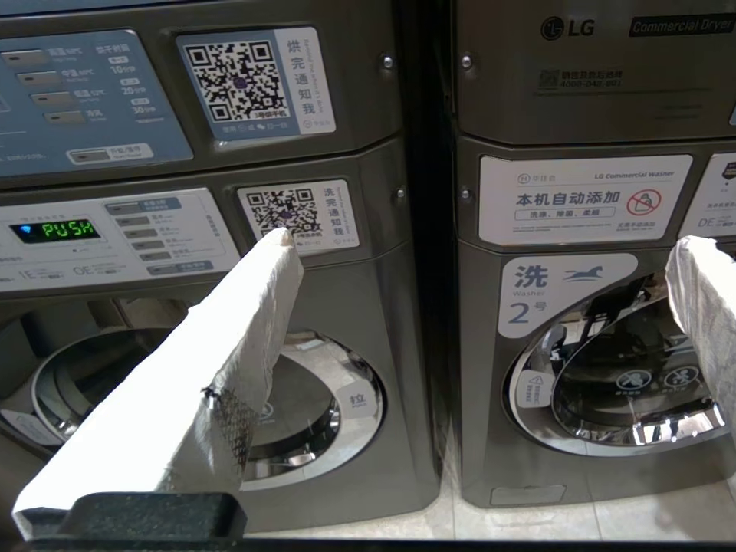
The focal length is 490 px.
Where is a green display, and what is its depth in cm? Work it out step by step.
Location: (59, 231)
Edge pixels: (17, 235), (94, 228)
Apparent span = sqrt((94 - 17)^2 + (235 - 228)^2) = 77 px
Actual span ≈ 7.3 cm
Depth = focal length * actual span / apparent span = 490 * 7.3 / 77 = 46.5 cm
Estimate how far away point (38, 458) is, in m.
0.857
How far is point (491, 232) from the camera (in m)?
0.526
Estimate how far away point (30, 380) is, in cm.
70.0
